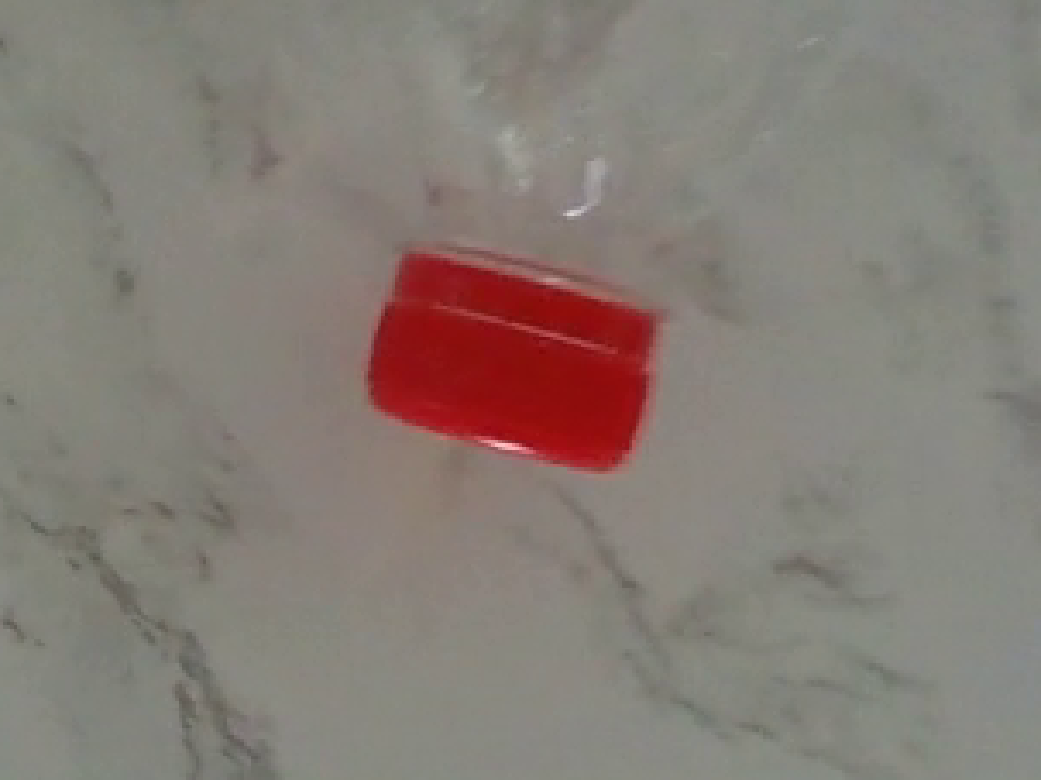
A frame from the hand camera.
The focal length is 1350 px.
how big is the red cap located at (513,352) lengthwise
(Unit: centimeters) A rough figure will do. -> 3 centimeters
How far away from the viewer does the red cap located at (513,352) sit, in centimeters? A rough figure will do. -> 14 centimeters
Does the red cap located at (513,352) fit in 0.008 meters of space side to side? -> no
